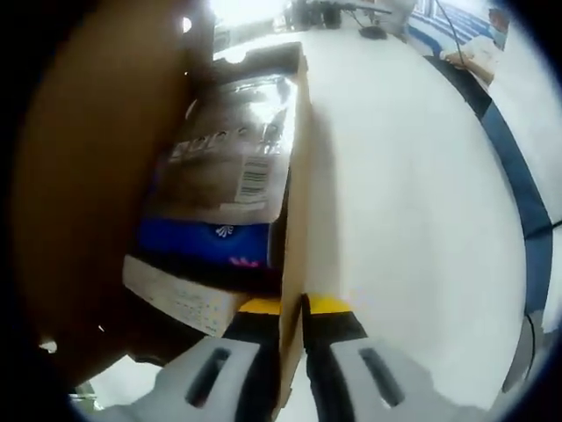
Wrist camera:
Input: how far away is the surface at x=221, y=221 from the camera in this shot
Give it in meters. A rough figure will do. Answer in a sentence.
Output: From the viewpoint of this photo, the surface at x=221, y=221 is 0.10 m away.
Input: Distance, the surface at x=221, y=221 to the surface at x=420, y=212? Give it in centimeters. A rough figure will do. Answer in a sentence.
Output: The 3D distance between the surface at x=221, y=221 and the surface at x=420, y=212 comes to 16 cm.
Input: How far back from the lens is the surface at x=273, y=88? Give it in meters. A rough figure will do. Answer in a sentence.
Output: Seen from the camera, the surface at x=273, y=88 lies at a depth of 0.14 m.
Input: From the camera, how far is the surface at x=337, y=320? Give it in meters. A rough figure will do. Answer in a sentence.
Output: Relative to the camera, the surface at x=337, y=320 sits at a depth of 0.07 m.
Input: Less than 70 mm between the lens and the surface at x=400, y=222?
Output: No.
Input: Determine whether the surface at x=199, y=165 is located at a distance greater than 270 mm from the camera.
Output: No.
